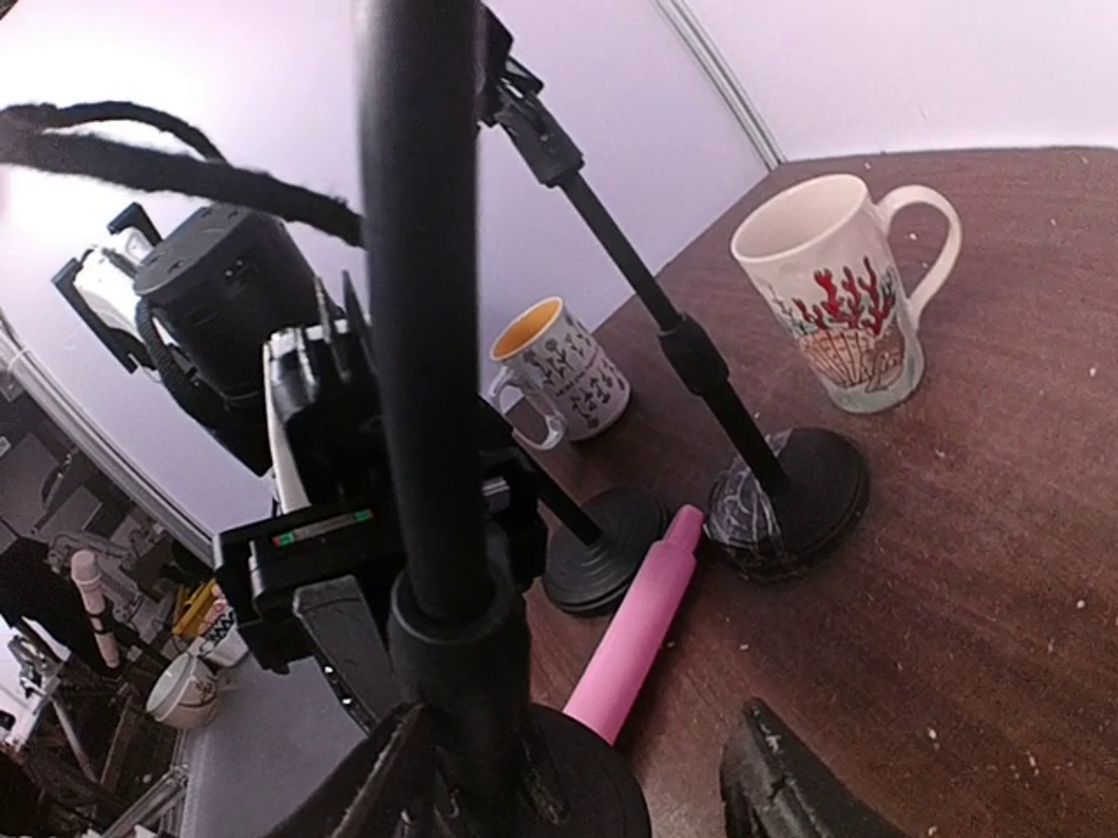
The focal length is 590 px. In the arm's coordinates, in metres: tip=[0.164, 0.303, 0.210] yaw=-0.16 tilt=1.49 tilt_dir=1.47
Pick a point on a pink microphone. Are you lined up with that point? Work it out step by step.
Pink microphone: at (612, 681)
Where the gripper would land if it went straight down: (577, 732)
Error right in the picture ≈ -0.094 m, after correcting for the viewing angle (in raw pixels, the point is right of the landing spot)
Error up in the picture ≈ 0.143 m
Picture right, in the arm's axes = (cos(yaw), sin(yaw)) = (cos(-0.16), sin(-0.16)) = (0.987, -0.159)
Picture up, in the arm's axes = (-sin(yaw), cos(yaw)) = (0.159, 0.987)
Move = error right * picture right + error up * picture up = -0.094 * (0.987, -0.159) + 0.143 * (0.159, 0.987) = (-0.070, 0.156) m
Goal = tip + move = (0.164, 0.303) + (-0.070, 0.156) = (0.094, 0.459) m
Distance to move = sqrt((-0.070)^2 + 0.156^2) = 0.171 m
Lined up (within 0.02 m)? 0.171 >= 0.02, so no
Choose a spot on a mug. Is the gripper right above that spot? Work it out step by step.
Mug: at (813, 252)
Where the gripper would land if it went straight down: (577, 732)
Error right in the picture ≈ 0.119 m
Error up in the picture ≈ 0.245 m
Picture right, in the arm's axes = (cos(yaw), sin(yaw)) = (cos(-0.16), sin(-0.16)) = (0.987, -0.159)
Picture up, in the arm's axes = (-sin(yaw), cos(yaw)) = (0.159, 0.987)
Move = error right * picture right + error up * picture up = 0.119 * (0.987, -0.159) + 0.245 * (0.159, 0.987) = (0.156, 0.223) m
Goal = tip + move = (0.164, 0.303) + (0.156, 0.223) = (0.320, 0.526) m
Distance to move = sqrt(0.156^2 + 0.223^2) = 0.272 m
Lined up (within 0.02 m)? 0.272 >= 0.02, so no
